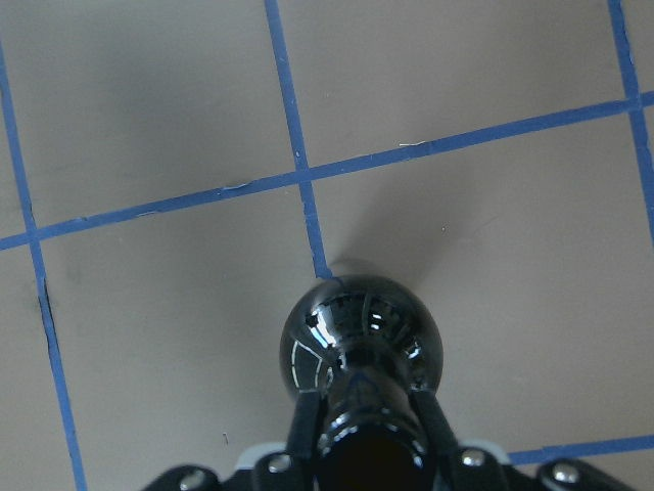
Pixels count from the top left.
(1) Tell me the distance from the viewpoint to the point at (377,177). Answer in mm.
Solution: about 358 millimetres
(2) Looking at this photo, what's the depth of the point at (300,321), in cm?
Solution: about 21.9 centimetres
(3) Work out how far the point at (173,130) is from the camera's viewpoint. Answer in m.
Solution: about 0.381 metres
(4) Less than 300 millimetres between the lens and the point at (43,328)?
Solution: no
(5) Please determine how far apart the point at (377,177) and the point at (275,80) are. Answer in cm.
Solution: about 11.0 centimetres
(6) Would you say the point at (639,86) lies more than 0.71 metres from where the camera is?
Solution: no
